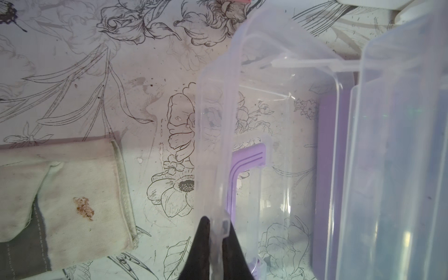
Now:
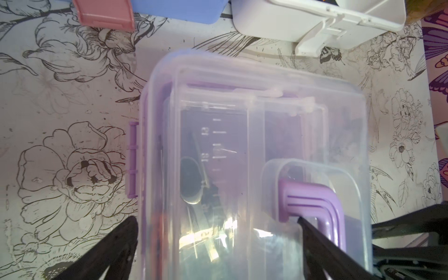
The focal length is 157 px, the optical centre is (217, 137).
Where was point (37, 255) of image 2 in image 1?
[176, 171]
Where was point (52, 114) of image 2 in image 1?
[189, 70]
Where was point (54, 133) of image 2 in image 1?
[189, 85]
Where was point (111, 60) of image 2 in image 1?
[229, 29]
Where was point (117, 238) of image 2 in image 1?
on the gripper
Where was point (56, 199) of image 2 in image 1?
[188, 134]
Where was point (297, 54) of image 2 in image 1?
[396, 23]
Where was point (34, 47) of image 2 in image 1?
[180, 18]
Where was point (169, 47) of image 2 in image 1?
[273, 17]
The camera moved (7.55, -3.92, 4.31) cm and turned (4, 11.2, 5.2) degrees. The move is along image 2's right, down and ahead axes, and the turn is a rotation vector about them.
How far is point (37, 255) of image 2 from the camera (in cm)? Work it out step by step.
Match in image 1: (176, 171)
Lens distortion: small, but non-square pixels can throw off triangulation
Depth by eye: about 14.1 cm
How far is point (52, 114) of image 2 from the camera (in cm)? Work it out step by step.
Match in image 1: (189, 70)
Lens distortion: small, but non-square pixels can throw off triangulation
Depth by eye: about 14.8 cm
